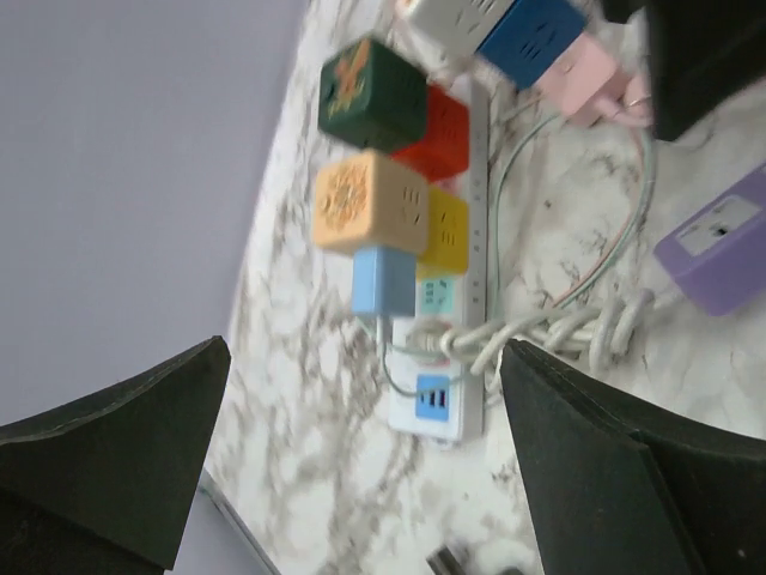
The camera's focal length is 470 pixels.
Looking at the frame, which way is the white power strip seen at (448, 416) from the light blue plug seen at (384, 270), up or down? down
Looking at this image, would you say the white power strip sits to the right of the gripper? yes
